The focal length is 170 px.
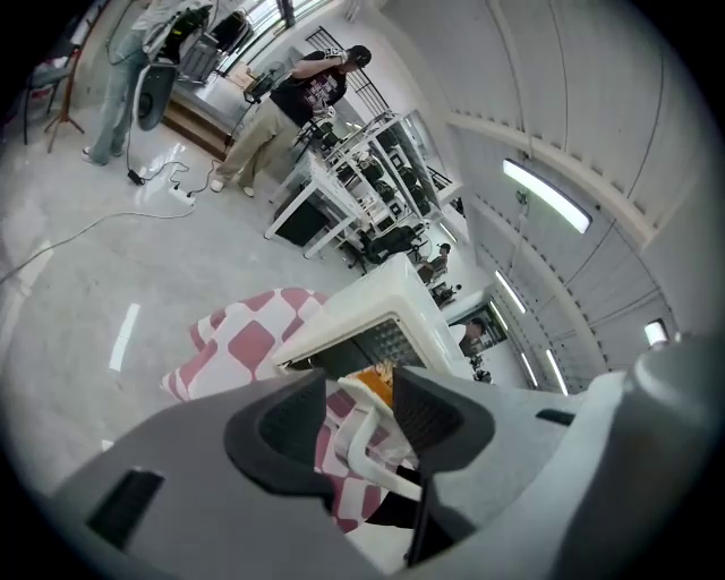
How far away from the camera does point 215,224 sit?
3.457 ft

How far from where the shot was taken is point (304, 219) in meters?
1.618

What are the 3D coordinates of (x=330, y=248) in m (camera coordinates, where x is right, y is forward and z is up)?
(-0.453, 2.522, 0.582)

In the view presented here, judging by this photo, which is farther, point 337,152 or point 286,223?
point 337,152

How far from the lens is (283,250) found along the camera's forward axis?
1620 mm

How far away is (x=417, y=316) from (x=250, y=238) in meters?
1.601

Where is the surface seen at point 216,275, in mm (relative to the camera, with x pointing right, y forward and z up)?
(-922, 909, 72)

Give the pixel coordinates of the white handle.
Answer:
(359, 440)

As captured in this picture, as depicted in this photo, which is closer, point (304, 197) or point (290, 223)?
point (304, 197)

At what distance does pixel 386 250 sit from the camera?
102.64 inches

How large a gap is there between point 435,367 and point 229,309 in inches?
13.88

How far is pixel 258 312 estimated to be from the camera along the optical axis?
30.9 centimetres

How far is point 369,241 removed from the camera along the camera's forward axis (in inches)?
102.22

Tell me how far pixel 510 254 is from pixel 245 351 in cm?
480.4

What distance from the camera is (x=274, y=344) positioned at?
0.302 m

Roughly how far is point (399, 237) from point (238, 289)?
2.156m

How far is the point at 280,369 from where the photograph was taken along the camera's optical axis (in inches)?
11.14

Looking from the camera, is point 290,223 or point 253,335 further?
point 290,223
